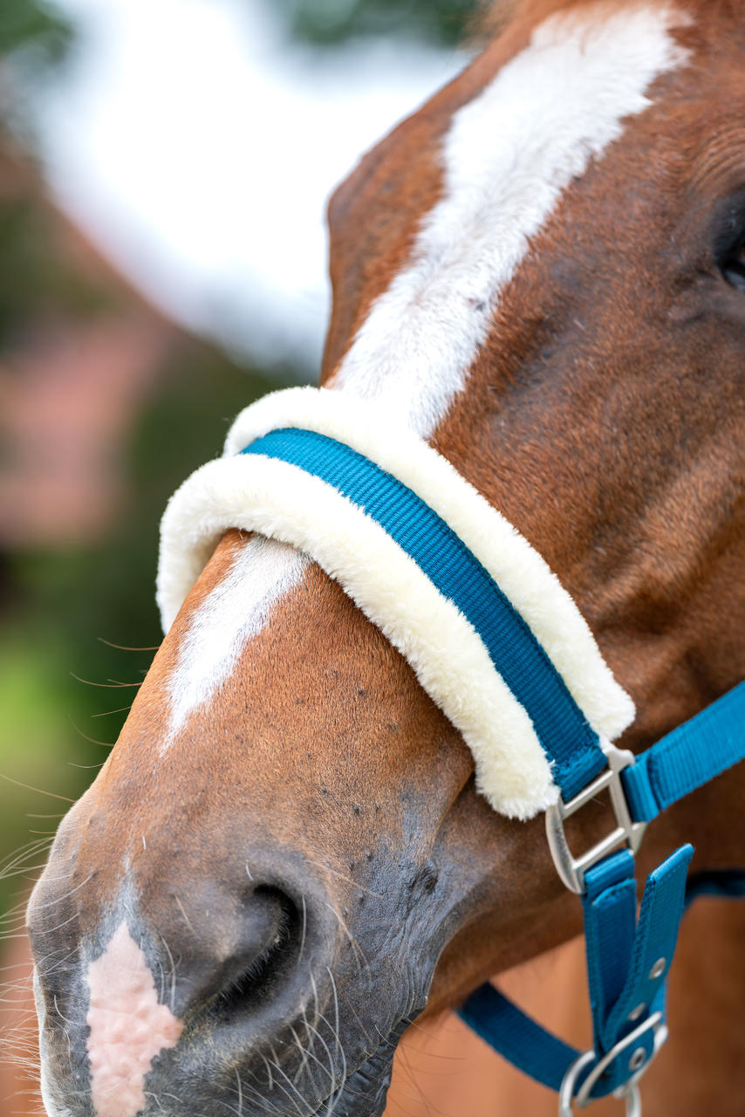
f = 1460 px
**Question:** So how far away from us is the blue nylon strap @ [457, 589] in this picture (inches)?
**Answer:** ~20.2 inches

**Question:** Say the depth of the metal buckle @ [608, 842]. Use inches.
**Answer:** ~21.7 inches

